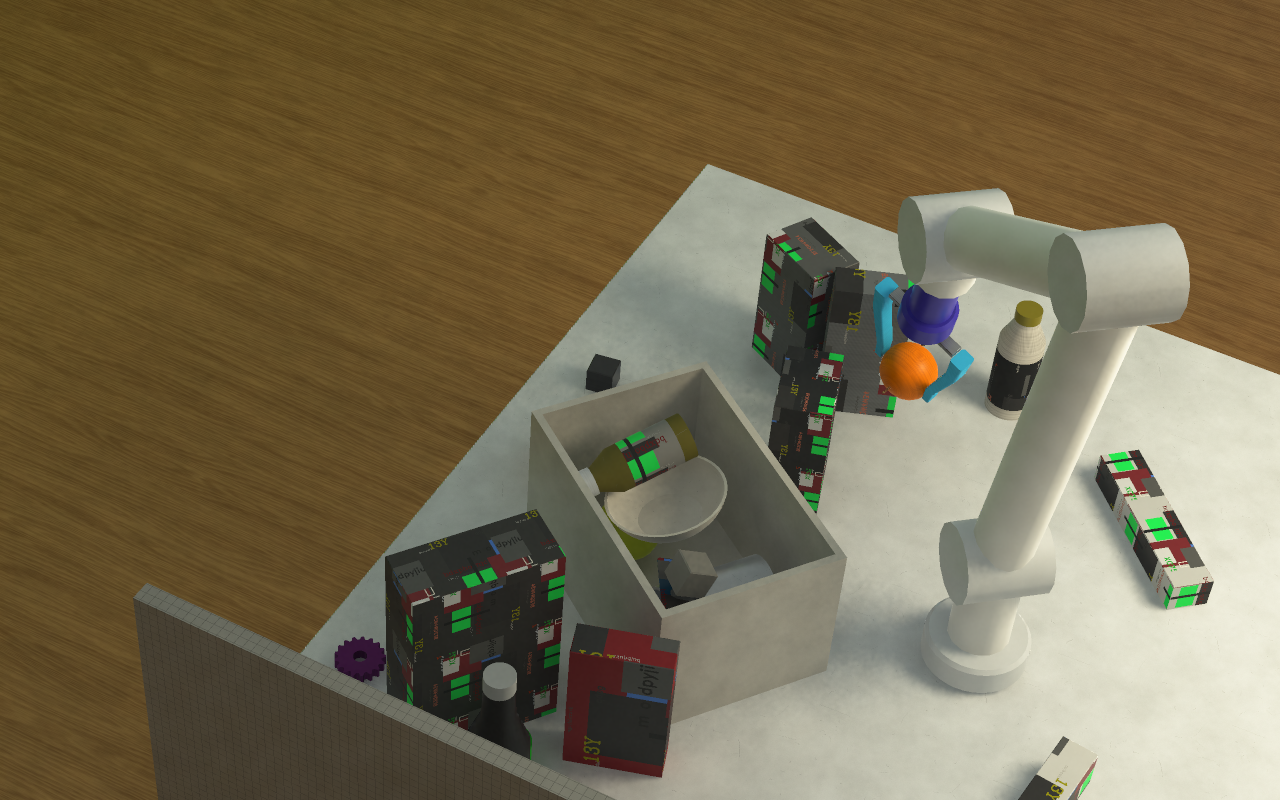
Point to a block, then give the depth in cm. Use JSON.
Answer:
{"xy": [691, 574], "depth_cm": 230.4}

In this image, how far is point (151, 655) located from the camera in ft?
6.816

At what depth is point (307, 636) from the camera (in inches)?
132.60

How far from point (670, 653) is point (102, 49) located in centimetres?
252.0

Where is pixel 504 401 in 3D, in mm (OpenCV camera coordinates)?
(-213, 2, 3740)

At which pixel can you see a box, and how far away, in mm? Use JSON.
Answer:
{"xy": [805, 417], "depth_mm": 2455}

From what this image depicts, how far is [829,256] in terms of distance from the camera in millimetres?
2617

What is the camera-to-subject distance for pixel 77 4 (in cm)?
443.4

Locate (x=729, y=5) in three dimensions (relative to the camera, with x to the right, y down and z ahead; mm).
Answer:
(172, -759, 4570)

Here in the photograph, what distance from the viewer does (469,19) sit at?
4481 mm

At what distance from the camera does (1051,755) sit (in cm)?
229.6

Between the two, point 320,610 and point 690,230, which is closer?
point 690,230

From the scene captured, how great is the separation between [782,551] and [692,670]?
180 mm

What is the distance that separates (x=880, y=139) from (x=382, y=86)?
907 mm

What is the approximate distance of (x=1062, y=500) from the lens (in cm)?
260.9

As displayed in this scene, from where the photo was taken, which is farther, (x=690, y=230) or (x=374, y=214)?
(x=374, y=214)

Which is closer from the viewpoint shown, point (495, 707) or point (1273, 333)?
point (495, 707)

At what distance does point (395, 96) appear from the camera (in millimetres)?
4293

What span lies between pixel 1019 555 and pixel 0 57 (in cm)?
264.6
